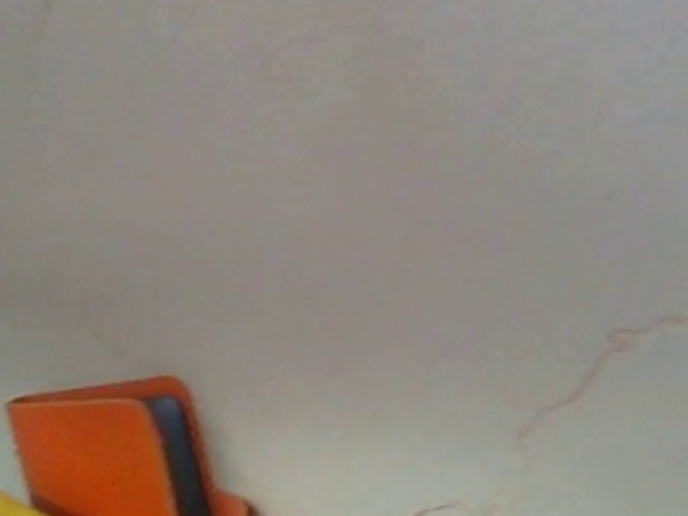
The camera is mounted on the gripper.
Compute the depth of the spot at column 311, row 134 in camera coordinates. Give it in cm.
17.1 centimetres

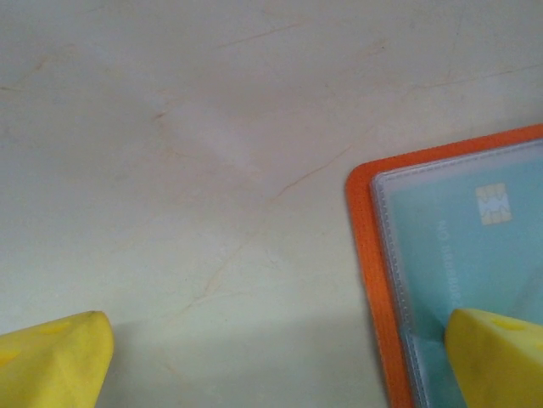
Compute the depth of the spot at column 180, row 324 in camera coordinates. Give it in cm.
10.4 centimetres

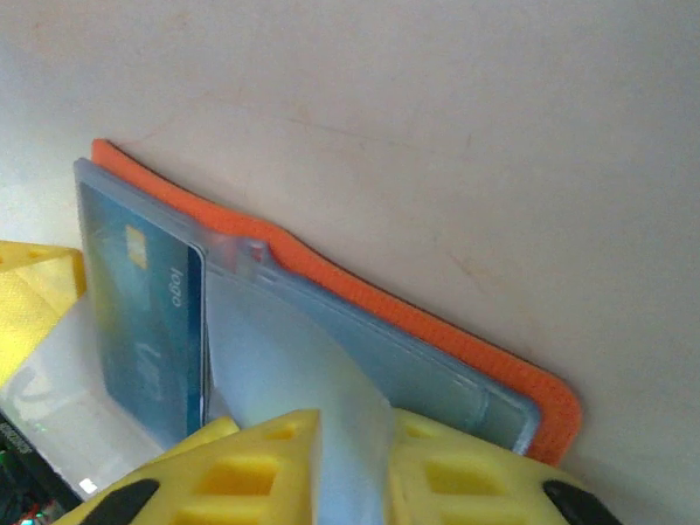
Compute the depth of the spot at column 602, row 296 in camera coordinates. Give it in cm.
7.0 centimetres

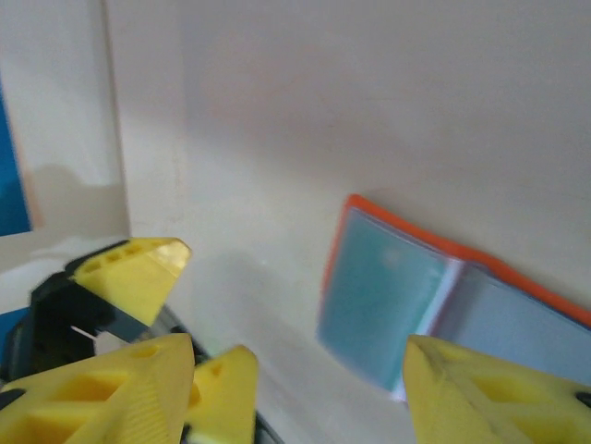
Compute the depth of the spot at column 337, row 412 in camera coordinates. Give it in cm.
25.9 centimetres

